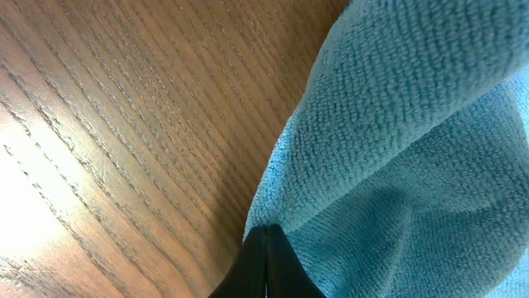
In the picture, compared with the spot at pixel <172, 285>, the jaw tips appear higher.
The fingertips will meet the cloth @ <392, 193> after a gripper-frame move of 6 cm to the right, 1 cm up and 2 cm forward.
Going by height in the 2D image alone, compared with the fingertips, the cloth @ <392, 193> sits higher.
